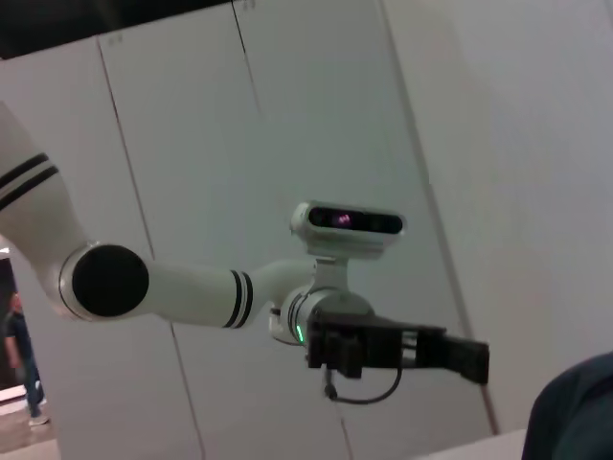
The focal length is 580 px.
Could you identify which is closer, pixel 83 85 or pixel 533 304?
pixel 533 304

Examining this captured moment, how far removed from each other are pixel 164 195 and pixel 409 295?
66.9cm

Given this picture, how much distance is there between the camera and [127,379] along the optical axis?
149.9cm

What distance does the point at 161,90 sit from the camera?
1.445 m

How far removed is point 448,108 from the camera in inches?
44.76

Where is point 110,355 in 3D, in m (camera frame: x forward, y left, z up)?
(1.495, 0.518, -0.316)

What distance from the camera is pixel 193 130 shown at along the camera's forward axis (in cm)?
145.1

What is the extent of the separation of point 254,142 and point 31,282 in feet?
2.175

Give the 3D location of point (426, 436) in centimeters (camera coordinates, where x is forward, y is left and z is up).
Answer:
(147.4, -28.7, -51.7)

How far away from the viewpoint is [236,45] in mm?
1432

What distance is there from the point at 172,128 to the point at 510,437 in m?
1.055

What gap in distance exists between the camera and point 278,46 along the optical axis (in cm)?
142.4

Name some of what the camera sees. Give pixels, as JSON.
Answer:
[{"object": "bag", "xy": [575, 412]}]

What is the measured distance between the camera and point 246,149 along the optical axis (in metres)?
1.451

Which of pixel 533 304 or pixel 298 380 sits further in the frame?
pixel 298 380

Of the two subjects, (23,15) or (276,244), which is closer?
(276,244)

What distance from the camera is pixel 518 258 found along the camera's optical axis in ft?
3.435

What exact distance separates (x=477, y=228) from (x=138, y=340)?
2.918ft
